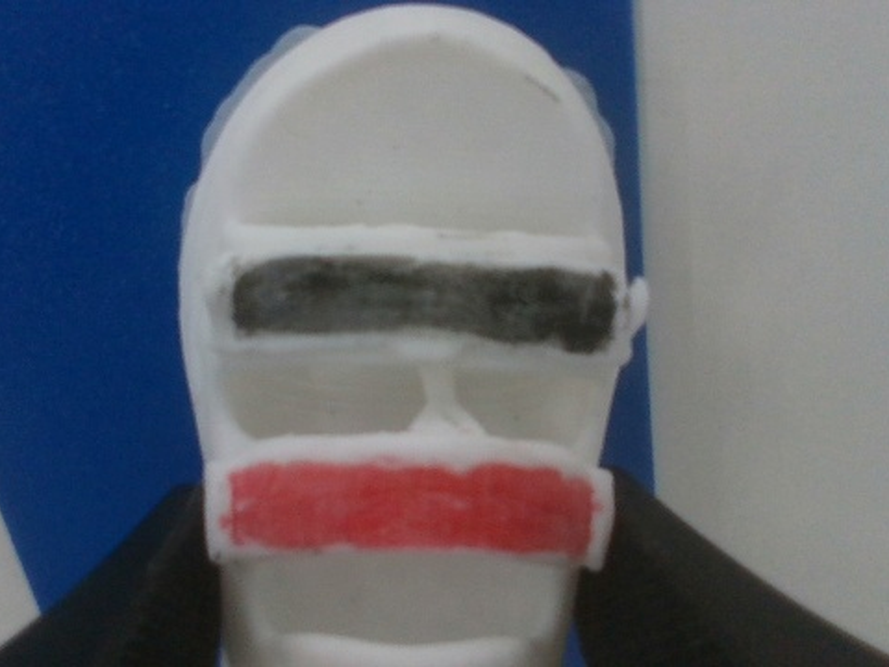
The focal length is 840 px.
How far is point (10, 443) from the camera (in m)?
0.146
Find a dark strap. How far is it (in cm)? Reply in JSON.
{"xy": [421, 302], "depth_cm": 8.9}
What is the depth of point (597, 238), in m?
0.096
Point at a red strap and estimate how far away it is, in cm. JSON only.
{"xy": [408, 508], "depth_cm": 8.7}
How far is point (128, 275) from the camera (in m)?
0.137
